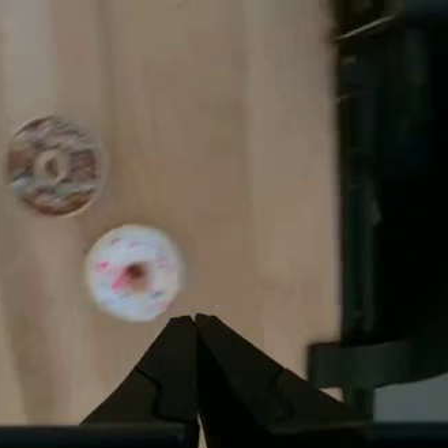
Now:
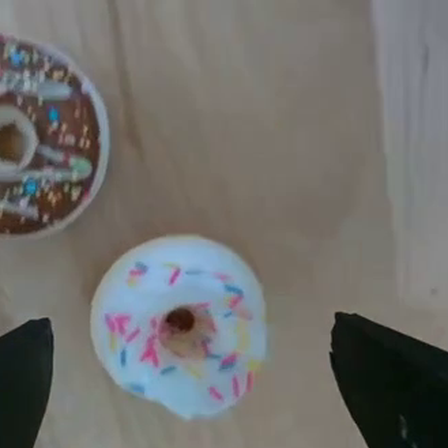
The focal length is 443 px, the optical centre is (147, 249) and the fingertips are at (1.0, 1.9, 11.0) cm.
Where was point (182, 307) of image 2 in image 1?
[135, 263]
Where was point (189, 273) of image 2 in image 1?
[140, 244]
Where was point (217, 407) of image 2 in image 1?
[151, 316]
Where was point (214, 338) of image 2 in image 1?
[151, 280]
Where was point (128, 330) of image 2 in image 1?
[106, 270]
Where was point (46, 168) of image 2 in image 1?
[72, 183]
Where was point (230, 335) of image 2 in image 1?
[160, 279]
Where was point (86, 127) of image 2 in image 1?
[96, 164]
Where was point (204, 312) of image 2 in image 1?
[147, 266]
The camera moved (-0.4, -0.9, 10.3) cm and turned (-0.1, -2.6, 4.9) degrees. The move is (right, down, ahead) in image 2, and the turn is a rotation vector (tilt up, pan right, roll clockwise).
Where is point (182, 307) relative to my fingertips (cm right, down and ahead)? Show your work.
Match in image 1: (135, 263)
Lens distortion: small
With the camera's turn undone = (135, 263) rotated by (0.1, 2.6, -4.9) degrees = (156, 262)
Shift in y = 262 − 307 = -45 px
Pixels from centre = 262 − 249 = 13 px
Depth = (focal length × move down − pixels from centre × move ahead) / shift = (443 × (-0.9) − 13 × 10.3) / (-45) = (-398.7 − 133.9) / (-45) = -532.6 / (-45) = 11.8 cm
Right of the camera = (x − centre x) × depth / focal length = (182 − 147) × 11.8 / 443 = 0.9 cm
Down from the camera = (y − centre y) × depth / focal length = (307 − 249) × 11.8 / 443 = 1.5 cm
From the fingertips = (right, down, depth) − fingertips = (0.9, 1.5, 11.8) − (1.0, 1.9, 11.0) = (-0.1, -0.4, 0.8) cm
Would the fingertips close on that exact spot? maybe
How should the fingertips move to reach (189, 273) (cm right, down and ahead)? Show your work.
Match in image 1: (140, 244)
Lens distortion: small
With the camera's turn undone = (140, 244) rotated by (0.1, 2.6, -4.9) degrees = (160, 243)
Shift in y = 243 − 273 = -30 px
Pixels from centre = 243 − 249 = -6 px
Depth = (focal length × move down − pixels from centre × move ahead) / shift = (443 × (-0.9) − (-6) × 10.3) / (-30) = (-398.7 − (-61.8)) / (-30) = -336.9 / (-30) = 11.2 cm
Right of the camera = (x − centre x) × depth / focal length = (189 − 147) × 11.2 / 443 = 1.1 cm
Down from the camera = (y − centre y) × depth / focal length = (273 − 249) × 11.2 / 443 = 0.6 cm
From the fingertips = (right, down, depth) − fingertips = (1.1, 0.6, 11.2) − (1.0, 1.9, 11.0) = (0.1, -1.3, 0.2) cm
Would the fingertips close on that exact spot? maybe
